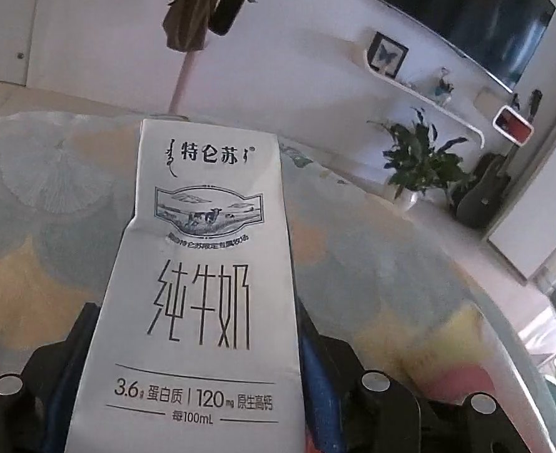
(1) Along the viewing direction, how far away is the spot at pixel 18,98? [metres] Roughly is fine.
Solution: 1.3
(2) Along the viewing direction, how far away is the milk carton located at 204,238? [metres] Roughly is fine.
Solution: 0.1
(3) Along the viewing direction, how far away is the spot at pixel 82,89? [metres] Roughly is fine.
Solution: 1.5
(4) Along the viewing direction, how far away is the spot at pixel 77,87? [metres] Roughly is fine.
Solution: 1.4
(5) Along the viewing direction, how far away is the spot at pixel 449,53? [metres] Roughly is fine.
Solution: 1.6
(6) Along the viewing direction, how far away is the spot at pixel 333,288? [metres] Roughly is fine.
Solution: 0.2
